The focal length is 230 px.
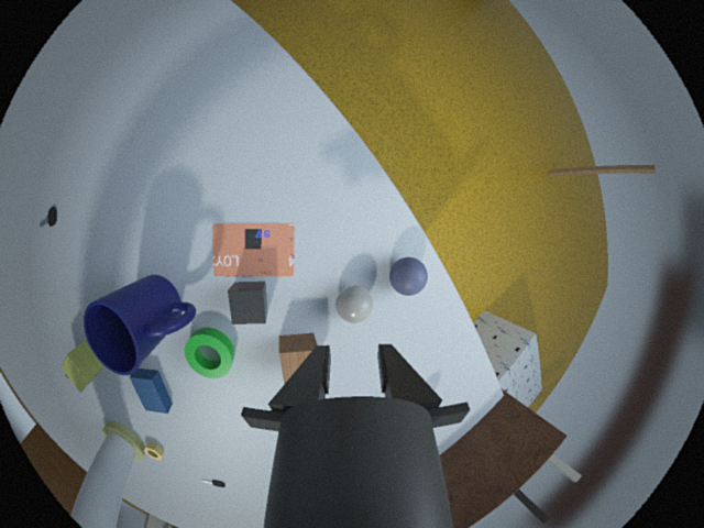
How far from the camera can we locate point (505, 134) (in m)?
1.38

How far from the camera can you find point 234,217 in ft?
0.69

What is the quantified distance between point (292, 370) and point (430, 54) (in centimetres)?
190.3

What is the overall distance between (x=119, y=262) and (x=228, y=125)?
0.651 feet

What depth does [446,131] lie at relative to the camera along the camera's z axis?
1228 mm

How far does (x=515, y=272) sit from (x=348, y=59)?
193.9 cm

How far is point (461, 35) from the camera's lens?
1139 millimetres

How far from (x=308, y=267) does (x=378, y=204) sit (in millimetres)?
103

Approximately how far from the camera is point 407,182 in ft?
3.97

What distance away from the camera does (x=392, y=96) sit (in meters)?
1.10

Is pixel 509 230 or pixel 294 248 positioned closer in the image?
pixel 294 248

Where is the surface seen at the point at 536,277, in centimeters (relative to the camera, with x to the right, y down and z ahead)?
(172.7, 12.9, 172.8)

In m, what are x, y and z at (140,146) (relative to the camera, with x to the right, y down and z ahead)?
(-0.236, -0.131, 0.162)

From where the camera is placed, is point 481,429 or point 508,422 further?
point 481,429

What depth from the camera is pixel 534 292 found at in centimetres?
175.2

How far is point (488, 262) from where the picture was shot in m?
1.48

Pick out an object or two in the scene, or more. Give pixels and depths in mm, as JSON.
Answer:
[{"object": "card", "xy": [253, 249], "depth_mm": 221}, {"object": "ball", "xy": [354, 304], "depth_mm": 221}, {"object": "block", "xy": [295, 351], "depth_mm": 212}, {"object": "mug", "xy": [136, 315], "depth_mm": 125}]

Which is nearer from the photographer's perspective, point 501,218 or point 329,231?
point 329,231
